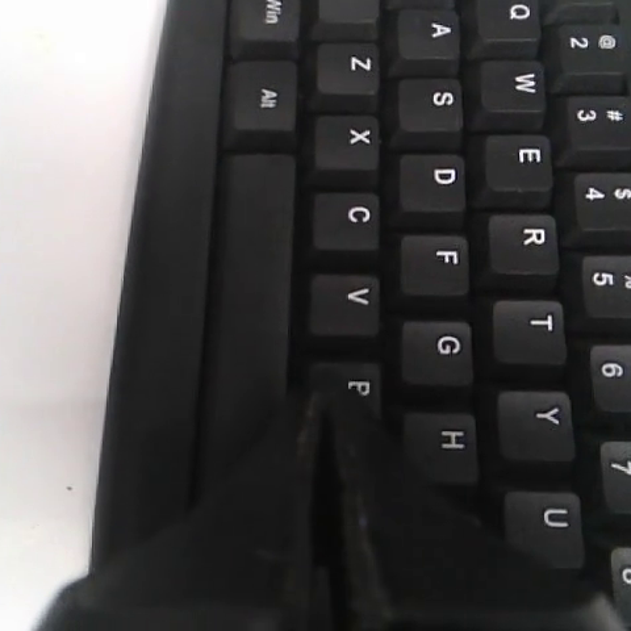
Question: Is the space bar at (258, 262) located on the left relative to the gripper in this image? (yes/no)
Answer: yes

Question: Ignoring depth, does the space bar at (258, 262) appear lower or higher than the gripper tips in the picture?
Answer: Higher.

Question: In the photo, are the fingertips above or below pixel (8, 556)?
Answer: Above.

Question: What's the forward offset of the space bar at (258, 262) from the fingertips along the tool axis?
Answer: Approx. 0.034 m.

